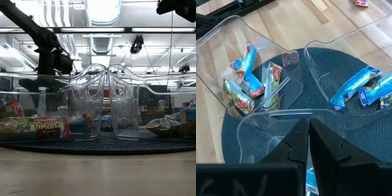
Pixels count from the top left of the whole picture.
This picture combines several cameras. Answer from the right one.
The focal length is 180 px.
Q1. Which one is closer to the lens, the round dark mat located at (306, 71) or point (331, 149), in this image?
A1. point (331, 149)

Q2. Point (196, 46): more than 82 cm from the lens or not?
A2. no

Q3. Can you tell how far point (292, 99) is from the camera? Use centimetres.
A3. 40.5

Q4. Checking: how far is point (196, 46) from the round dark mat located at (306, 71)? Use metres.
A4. 0.388

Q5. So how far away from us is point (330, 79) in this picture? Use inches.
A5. 16.1

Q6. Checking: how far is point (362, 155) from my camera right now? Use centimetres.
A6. 6.4

